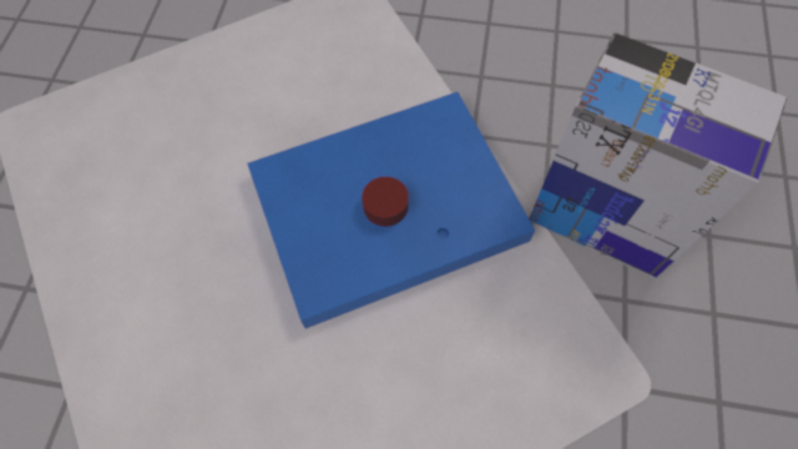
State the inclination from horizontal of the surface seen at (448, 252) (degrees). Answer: 0
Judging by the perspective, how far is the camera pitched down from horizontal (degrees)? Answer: 64
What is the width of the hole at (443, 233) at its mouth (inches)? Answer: 0.3
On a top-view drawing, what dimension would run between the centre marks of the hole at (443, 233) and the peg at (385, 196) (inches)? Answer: 1.6
